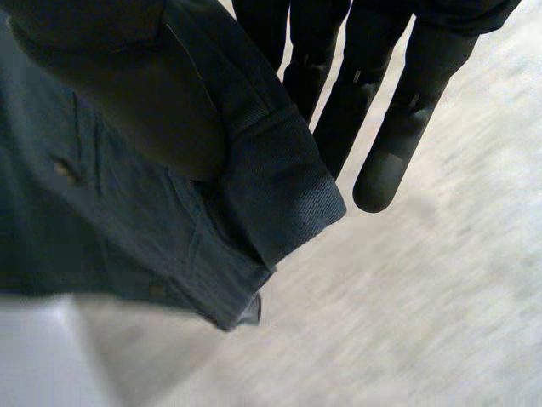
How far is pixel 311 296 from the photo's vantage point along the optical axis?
52.1 cm

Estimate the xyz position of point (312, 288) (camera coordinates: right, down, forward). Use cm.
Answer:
(6.5, 13.1, 52.3)

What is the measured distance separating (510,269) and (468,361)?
159mm

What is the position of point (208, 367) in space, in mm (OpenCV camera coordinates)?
(-95, 251, 512)

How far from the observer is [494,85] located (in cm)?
57.7

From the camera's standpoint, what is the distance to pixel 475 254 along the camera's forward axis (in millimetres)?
535

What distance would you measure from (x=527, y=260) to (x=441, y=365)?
219 mm

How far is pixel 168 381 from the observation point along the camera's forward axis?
1.680 feet

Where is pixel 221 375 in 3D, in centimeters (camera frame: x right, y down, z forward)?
(-7.5, 26.1, 50.9)

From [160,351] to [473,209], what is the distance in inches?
21.67

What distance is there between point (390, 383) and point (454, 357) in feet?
0.352

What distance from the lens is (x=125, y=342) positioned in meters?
0.527

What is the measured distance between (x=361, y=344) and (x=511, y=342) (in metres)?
0.232

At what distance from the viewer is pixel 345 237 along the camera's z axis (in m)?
0.539

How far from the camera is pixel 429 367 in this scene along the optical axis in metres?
0.506

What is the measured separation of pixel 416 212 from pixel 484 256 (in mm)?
127

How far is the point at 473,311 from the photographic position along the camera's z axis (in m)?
0.520

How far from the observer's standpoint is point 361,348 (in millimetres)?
510
